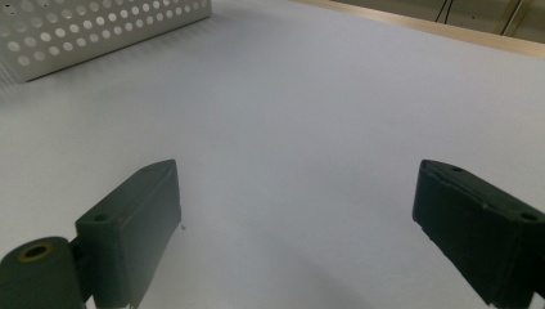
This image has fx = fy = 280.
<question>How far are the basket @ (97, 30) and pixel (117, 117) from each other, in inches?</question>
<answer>6.0 inches.</answer>
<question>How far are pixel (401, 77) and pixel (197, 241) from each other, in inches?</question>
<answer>9.7 inches.</answer>
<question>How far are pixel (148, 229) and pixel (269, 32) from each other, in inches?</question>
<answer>14.0 inches.</answer>
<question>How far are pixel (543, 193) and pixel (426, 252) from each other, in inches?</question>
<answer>3.7 inches.</answer>
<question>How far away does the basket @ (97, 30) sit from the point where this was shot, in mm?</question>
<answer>331 millimeters.</answer>
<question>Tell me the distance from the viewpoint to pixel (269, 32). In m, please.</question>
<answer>0.377 meters.</answer>
